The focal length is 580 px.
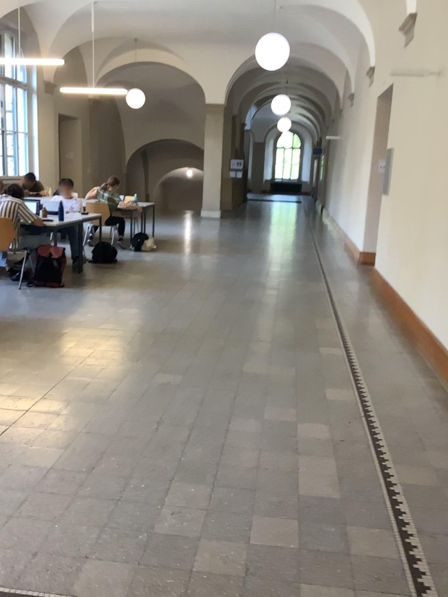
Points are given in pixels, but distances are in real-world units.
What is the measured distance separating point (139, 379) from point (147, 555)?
1.84m

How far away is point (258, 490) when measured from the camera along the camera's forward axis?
2.74m

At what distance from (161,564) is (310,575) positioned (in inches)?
22.0

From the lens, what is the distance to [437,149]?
185 inches

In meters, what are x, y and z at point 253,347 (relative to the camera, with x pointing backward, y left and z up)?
(-4.80, -0.24, -0.40)

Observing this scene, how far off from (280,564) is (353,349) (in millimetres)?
2818

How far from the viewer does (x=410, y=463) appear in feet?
10.00

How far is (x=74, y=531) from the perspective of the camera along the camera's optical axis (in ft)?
7.79

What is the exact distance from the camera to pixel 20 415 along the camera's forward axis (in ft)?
11.2

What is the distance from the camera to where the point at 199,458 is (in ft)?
9.90

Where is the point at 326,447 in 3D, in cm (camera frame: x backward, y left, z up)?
(-320, -57, -82)

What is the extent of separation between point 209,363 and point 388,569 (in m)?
2.35

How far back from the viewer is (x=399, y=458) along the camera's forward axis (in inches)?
122

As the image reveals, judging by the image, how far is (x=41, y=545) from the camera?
2.28 m

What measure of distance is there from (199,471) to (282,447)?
539 mm

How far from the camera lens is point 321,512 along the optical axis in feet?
8.49

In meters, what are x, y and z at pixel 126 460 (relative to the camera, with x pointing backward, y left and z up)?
(-2.95, 0.50, -0.82)
